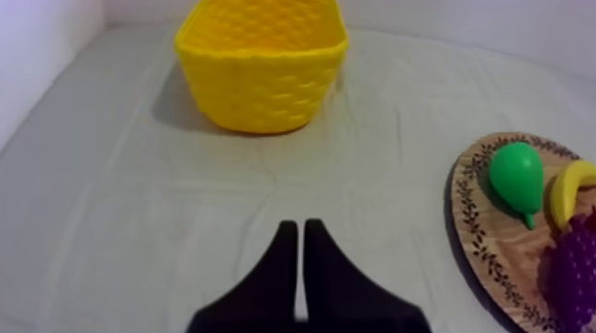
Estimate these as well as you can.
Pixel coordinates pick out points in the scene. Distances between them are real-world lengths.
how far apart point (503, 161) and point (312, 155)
about 227mm
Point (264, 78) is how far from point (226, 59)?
about 45mm
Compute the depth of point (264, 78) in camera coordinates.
about 358mm
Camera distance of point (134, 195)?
about 367mm
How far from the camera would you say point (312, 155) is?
about 421mm
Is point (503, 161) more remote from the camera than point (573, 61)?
no
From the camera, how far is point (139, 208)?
about 355mm
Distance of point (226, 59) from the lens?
about 338mm
